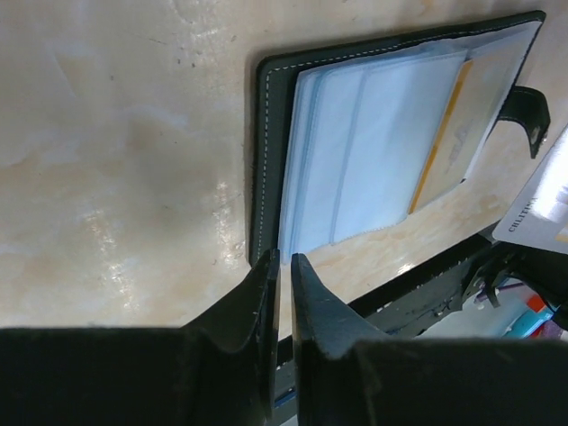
Measured from the camera, the surface at (488, 157) is 26.0 cm away.
The Euclidean distance from the surface at (488, 157) to the surface at (88, 218) measures 24.5 cm.
The surface at (10, 148) sits 9.9 cm from the camera.
